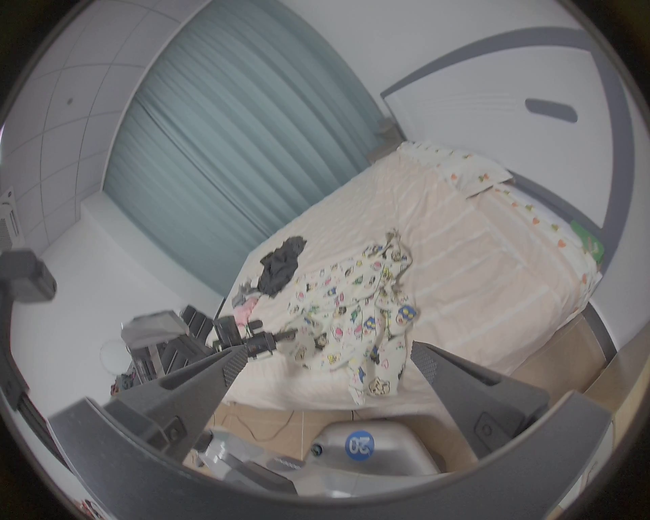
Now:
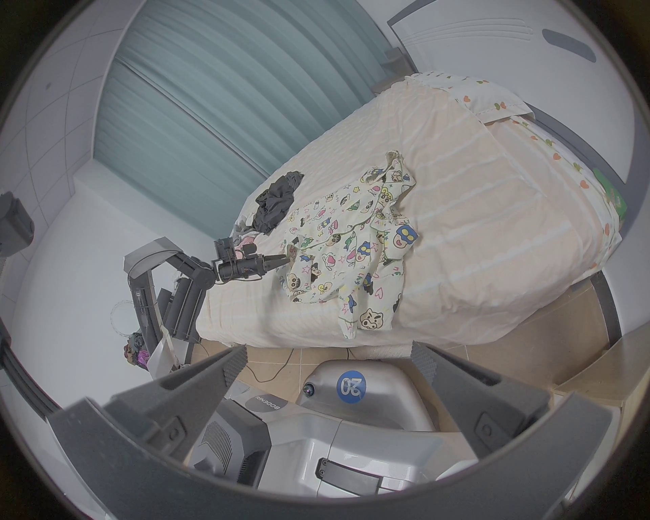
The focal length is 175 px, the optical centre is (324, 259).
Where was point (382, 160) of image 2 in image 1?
[381, 236]
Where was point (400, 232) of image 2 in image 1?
[401, 311]
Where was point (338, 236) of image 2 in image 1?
[344, 308]
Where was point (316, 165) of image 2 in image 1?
[318, 232]
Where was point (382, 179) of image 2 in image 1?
[382, 255]
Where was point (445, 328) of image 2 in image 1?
hidden
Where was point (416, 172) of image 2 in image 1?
[412, 251]
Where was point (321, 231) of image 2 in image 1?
[327, 300]
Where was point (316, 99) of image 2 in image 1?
[316, 166]
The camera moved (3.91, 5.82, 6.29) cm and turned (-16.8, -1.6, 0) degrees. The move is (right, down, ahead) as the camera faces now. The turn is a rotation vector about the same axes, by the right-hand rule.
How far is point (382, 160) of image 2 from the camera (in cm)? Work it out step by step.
Same point in image 1: (381, 236)
Lens distortion: too large to triangulate
Depth by eye ≈ 52.8 cm
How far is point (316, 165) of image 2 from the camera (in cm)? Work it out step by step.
Same point in image 1: (318, 232)
Lens distortion: too large to triangulate
Depth by eye ≈ 91.5 cm
